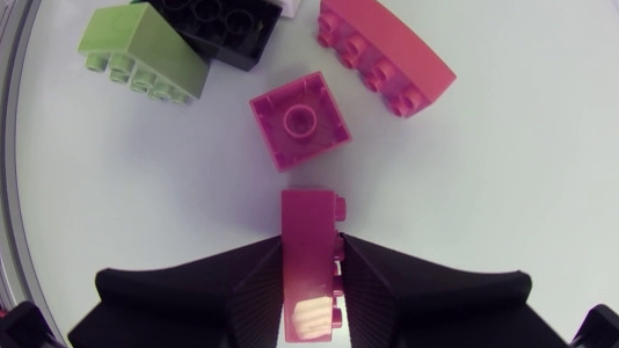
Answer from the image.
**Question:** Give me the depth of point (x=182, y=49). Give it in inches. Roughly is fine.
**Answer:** 4 inches

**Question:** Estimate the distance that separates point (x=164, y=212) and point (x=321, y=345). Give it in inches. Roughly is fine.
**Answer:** 4 inches

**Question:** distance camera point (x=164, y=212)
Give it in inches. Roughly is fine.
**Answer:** 5 inches

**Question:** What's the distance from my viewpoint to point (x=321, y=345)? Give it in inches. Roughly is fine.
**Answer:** 5 inches

